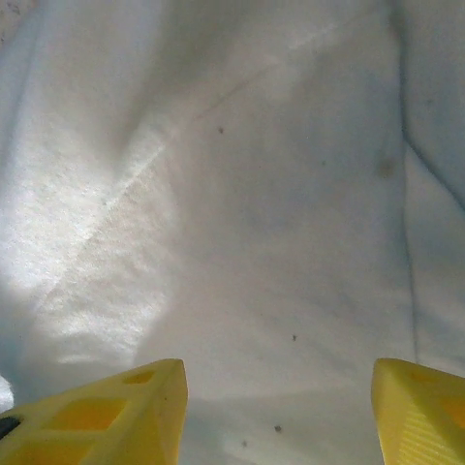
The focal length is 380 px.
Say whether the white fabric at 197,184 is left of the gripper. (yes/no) Yes
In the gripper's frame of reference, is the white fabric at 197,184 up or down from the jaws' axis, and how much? Up: 1.3 inches
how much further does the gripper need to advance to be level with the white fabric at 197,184 ~2.0 inches
